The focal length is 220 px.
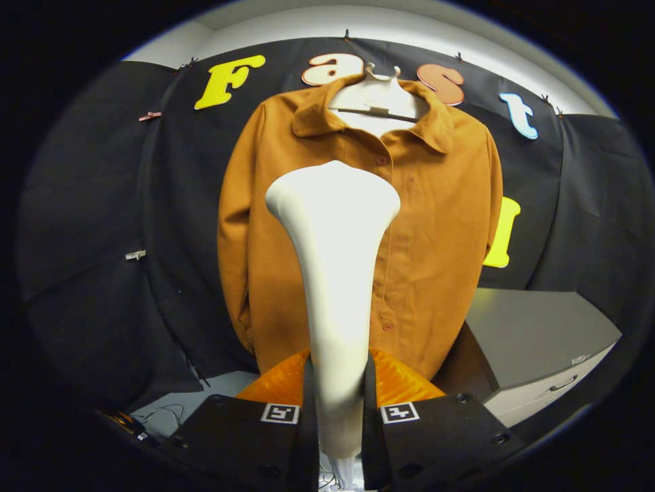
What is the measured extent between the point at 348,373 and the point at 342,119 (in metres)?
0.336

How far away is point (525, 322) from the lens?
269 mm

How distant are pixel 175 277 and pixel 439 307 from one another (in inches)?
40.27

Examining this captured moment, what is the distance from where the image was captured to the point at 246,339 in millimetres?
405

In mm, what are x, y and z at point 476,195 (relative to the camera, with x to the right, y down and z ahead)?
(223, -92, 276)

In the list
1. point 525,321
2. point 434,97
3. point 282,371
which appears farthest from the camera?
point 525,321

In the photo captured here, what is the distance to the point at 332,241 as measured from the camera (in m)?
0.116

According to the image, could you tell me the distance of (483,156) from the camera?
263mm

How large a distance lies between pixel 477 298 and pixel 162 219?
111.8 centimetres

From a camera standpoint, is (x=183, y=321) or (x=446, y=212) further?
(x=183, y=321)

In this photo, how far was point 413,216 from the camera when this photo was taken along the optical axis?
29.6 centimetres

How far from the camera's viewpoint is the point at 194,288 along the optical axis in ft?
2.764

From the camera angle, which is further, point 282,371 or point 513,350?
point 513,350

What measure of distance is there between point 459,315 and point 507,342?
4.08 inches

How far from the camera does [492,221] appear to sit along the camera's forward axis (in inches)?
11.06

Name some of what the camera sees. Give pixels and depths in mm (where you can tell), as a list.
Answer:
- garment steamer (337,273): 114 mm
- pale hanger (378,96)
- shirt (432,225): 295 mm
- black cloth wall (91,239)
- grey cabinet (535,335)

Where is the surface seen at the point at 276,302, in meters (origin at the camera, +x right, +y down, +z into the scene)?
(-0.081, 0.101, 0.336)

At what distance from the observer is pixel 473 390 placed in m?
0.196
